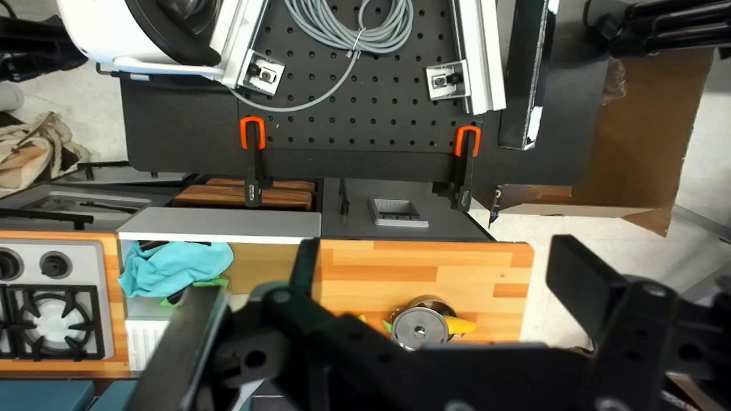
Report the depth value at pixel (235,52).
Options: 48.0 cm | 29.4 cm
48.0 cm

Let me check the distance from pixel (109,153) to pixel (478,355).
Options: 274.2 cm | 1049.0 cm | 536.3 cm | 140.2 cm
140.2 cm

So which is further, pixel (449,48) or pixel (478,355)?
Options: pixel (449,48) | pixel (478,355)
pixel (449,48)

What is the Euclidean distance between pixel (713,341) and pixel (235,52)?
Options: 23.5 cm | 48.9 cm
48.9 cm

